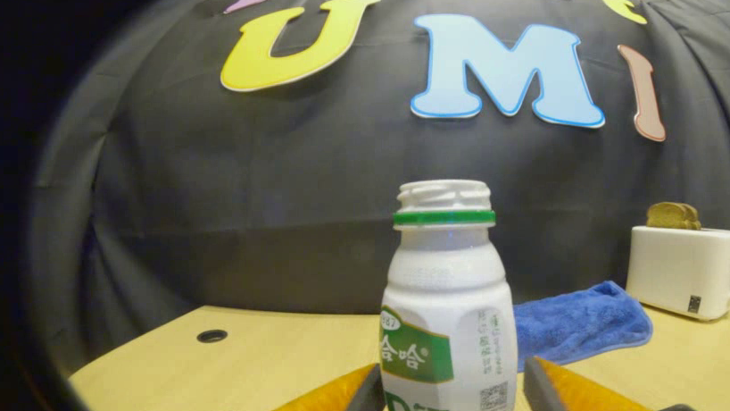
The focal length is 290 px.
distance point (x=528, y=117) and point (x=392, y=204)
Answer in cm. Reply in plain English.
The direct distance between point (x=528, y=117) and point (x=392, y=204) works out to 30.1 cm.

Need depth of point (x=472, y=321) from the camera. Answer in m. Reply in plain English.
Relative to the camera, point (x=472, y=321) sits at a depth of 0.077 m.

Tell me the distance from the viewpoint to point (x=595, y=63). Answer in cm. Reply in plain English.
Seen from the camera, point (x=595, y=63) lies at a depth of 40.6 cm.

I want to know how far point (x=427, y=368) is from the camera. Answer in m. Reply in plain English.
In camera coordinates, point (x=427, y=368) has a depth of 0.077 m.

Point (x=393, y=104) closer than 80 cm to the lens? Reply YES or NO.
YES.

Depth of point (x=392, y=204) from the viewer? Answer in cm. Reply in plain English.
The range from the camera to point (x=392, y=204) is 46.7 cm.

